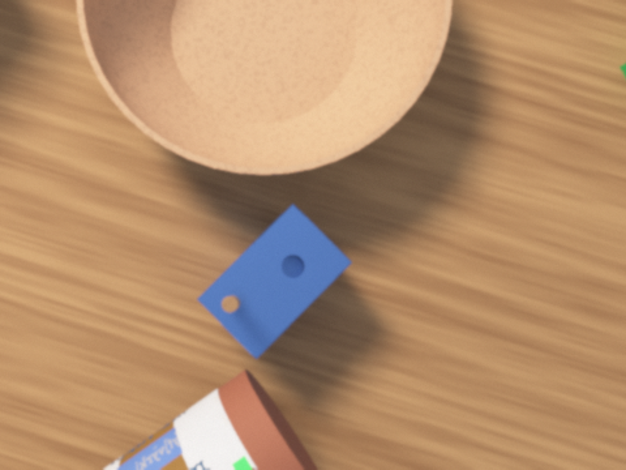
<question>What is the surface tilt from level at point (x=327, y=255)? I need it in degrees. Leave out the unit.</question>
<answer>0</answer>
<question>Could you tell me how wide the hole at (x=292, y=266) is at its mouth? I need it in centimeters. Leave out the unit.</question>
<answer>1</answer>
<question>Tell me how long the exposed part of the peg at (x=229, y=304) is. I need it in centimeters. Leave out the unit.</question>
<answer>3</answer>
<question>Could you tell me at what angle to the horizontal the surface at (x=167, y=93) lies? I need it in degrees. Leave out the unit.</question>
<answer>44</answer>
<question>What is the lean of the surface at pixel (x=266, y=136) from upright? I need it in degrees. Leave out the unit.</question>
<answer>47</answer>
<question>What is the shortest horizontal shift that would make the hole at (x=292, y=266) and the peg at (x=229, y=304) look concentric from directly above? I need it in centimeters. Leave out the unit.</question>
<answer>3</answer>
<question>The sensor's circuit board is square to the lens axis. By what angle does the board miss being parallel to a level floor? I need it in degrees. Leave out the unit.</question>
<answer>7</answer>
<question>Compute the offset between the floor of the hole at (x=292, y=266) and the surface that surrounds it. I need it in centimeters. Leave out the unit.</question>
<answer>1</answer>
